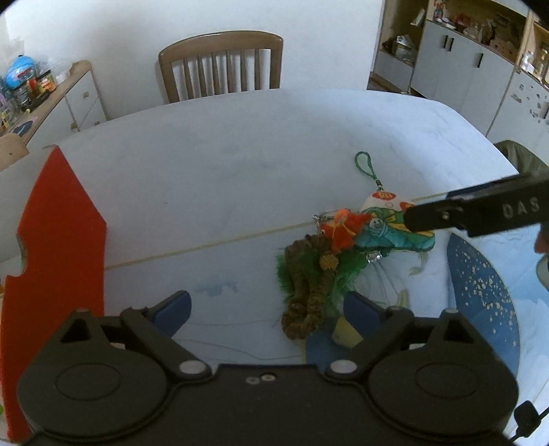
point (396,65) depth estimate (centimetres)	204.8
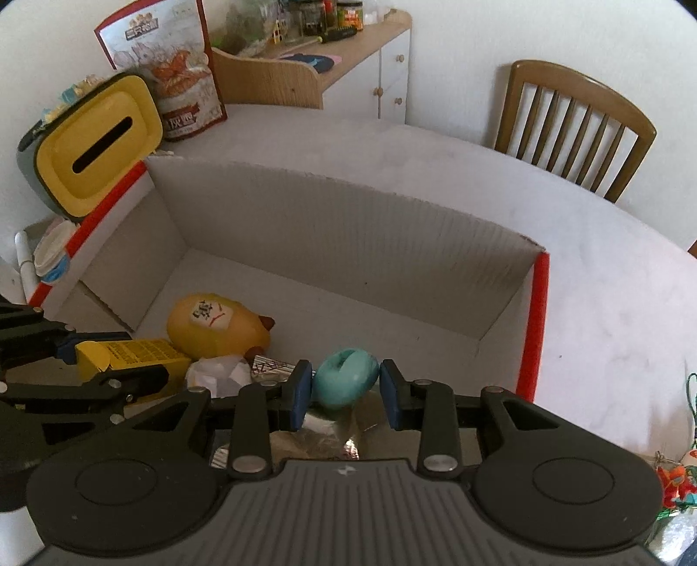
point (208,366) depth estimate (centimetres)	16.0
